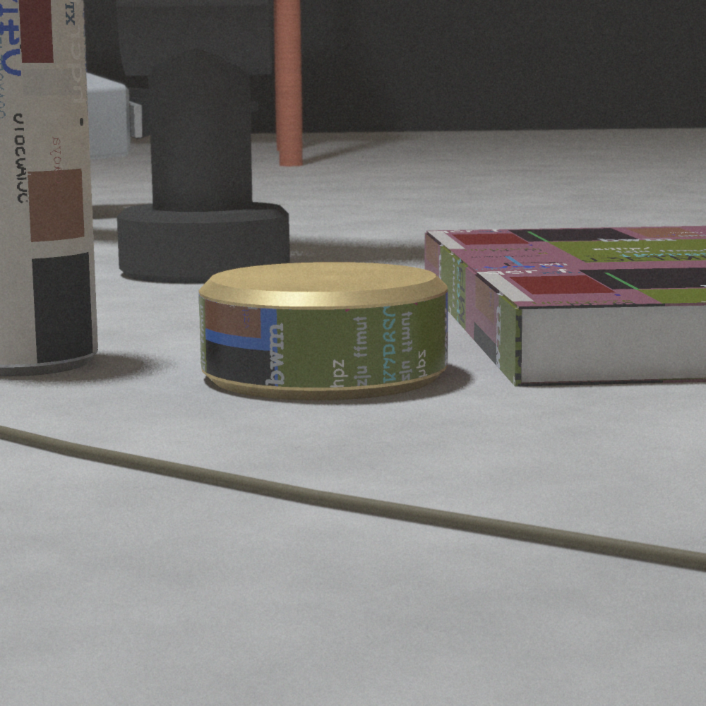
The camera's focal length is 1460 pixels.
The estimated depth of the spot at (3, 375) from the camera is 20.1 inches.
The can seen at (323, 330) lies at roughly 18.1 inches from the camera.
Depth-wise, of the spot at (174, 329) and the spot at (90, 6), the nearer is the spot at (174, 329).
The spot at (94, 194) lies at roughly 52.7 inches from the camera.
